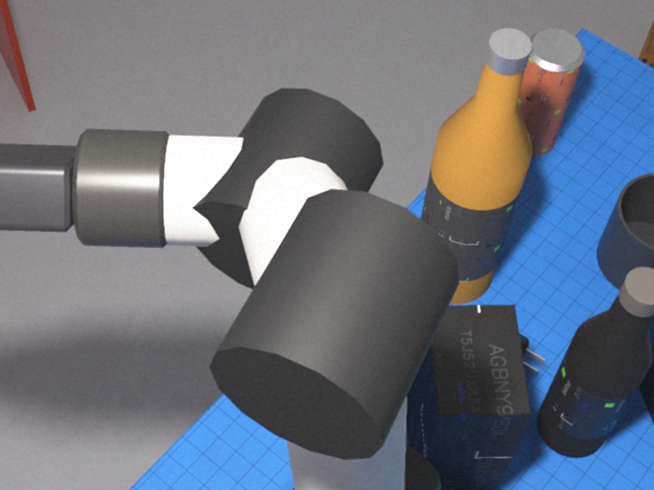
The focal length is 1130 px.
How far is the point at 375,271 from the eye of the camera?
497 mm

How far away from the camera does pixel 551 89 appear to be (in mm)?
1032

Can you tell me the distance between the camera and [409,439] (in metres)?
0.941

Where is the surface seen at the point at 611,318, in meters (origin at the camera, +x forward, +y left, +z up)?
(0.803, -0.202, -0.052)

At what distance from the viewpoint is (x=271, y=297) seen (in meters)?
0.495

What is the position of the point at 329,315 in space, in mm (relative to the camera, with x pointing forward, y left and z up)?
(483, -1, -30)

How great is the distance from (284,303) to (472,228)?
1.494 feet

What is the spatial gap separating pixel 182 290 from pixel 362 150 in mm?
1300

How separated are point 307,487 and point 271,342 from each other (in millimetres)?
173

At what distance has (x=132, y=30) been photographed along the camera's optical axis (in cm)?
225.2

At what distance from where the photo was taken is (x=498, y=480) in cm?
89.0

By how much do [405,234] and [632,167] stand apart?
0.670 metres

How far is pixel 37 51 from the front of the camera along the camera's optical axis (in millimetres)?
2211

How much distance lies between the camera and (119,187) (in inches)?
25.03

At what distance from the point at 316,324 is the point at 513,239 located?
0.615 m

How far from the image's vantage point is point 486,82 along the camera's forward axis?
81.6 cm

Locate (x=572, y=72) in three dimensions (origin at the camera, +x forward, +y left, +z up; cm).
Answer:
(101.7, -22.2, 15.6)
